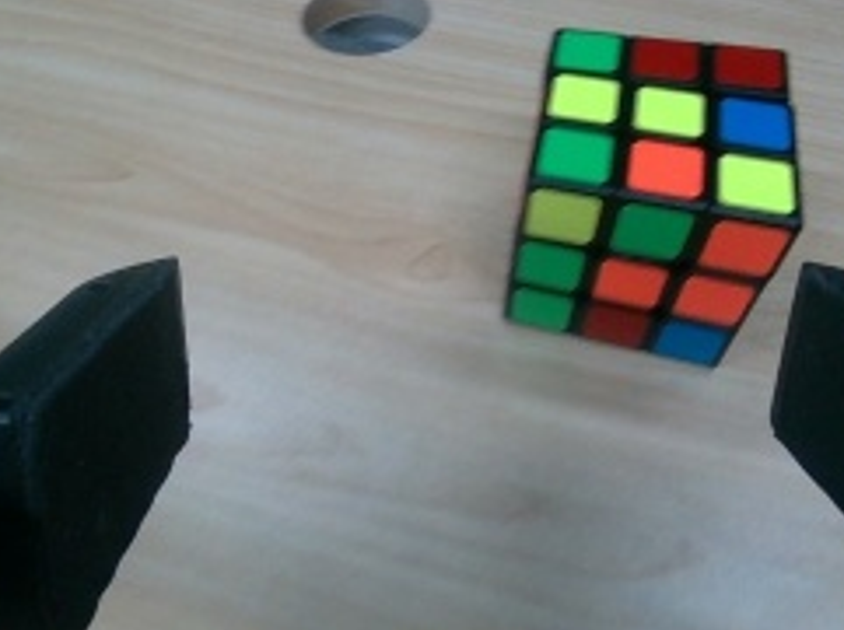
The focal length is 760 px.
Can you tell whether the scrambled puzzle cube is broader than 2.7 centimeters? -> Yes
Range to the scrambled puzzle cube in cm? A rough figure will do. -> Roughly 16 centimeters.
